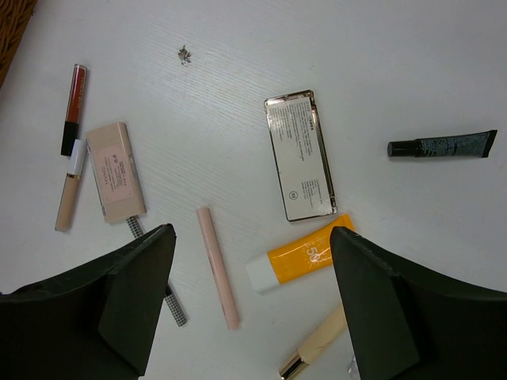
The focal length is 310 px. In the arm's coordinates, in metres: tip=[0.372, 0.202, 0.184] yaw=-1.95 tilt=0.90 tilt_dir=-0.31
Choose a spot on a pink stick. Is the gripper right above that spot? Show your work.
Pink stick: pixel (218, 268)
Going straight down, the gripper lands at: (269, 216)
Offset right in the image ≈ -0.053 m
Offset up in the image ≈ -0.053 m
Image right, in the arm's axes = (cos(yaw), sin(yaw)) = (cos(-1.95), sin(-1.95)) = (-0.370, -0.929)
Image up, in the arm's axes = (-sin(yaw), cos(yaw)) = (0.929, -0.370)
Move = offset right × image right + offset up × image up = -0.053 × (-0.370, -0.929) + (-0.053) × (0.929, -0.370) = (-0.030, 0.069) m
Goal = tip + move = (0.372, 0.202) + (-0.030, 0.069) = (0.342, 0.271) m
Distance to move = √((-0.030)² + 0.069²) = 0.075 m
Lined up (within 0.02 m)? 0.075 ≥ 0.02, so no
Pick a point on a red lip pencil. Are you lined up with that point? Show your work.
Red lip pencil: pixel (74, 107)
Going straight down, the gripper lands at: (269, 216)
Offset right in the image ≈ -0.215 m
Offset up in the image ≈ 0.122 m
Image right, in the arm's axes = (cos(yaw), sin(yaw)) = (cos(-1.95), sin(-1.95)) = (-0.370, -0.929)
Image up, in the arm's axes = (-sin(yaw), cos(yaw)) = (0.929, -0.370)
Move = offset right × image right + offset up × image up = -0.215 × (-0.370, -0.929) + 0.122 × (0.929, -0.370) = (0.193, 0.155) m
Goal = tip + move = (0.372, 0.202) + (0.193, 0.155) = (0.565, 0.357) m
Distance to move = √(0.193² + 0.155²) = 0.248 m
Lined up (within 0.02 m)? 0.248 ≥ 0.02, so no
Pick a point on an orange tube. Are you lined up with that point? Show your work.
Orange tube: pixel (305, 262)
Going straight down, the gripper lands at: (269, 216)
Offset right in the image ≈ 0.035 m
Offset up in the image ≈ -0.044 m
Image right, in the arm's axes = (cos(yaw), sin(yaw)) = (cos(-1.95), sin(-1.95)) = (-0.370, -0.929)
Image up, in the arm's axes = (-sin(yaw), cos(yaw)) = (0.929, -0.370)
Move = offset right × image right + offset up × image up = 0.035 × (-0.370, -0.929) + (-0.044) × (0.929, -0.370) = (-0.054, -0.016) m
Goal = tip + move = (0.372, 0.202) + (-0.054, -0.016) = (0.318, 0.186) m
Distance to move = √((-0.054)² + (-0.016)²) = 0.056 m
Lined up (within 0.02 m)? 0.056 ≥ 0.02, so no
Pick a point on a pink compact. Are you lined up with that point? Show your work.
Pink compact: pixel (115, 171)
Going straight down, the gripper lands at: (269, 216)
Offset right in the image ≈ -0.165 m
Offset up in the image ≈ 0.049 m
Image right, in the arm's axes = (cos(yaw), sin(yaw)) = (cos(-1.95), sin(-1.95)) = (-0.370, -0.929)
Image up, in the arm's axes = (-sin(yaw), cos(yaw)) = (0.929, -0.370)
Move = offset right × image right + offset up × image up = -0.165 × (-0.370, -0.929) + 0.049 × (0.929, -0.370) = (0.107, 0.135) m
Goal = tip + move = (0.372, 0.202) + (0.107, 0.135) = (0.479, 0.337) m
Distance to move = √(0.107² + 0.135²) = 0.172 m
Lined up (within 0.02 m)? 0.172 ≥ 0.02, so no
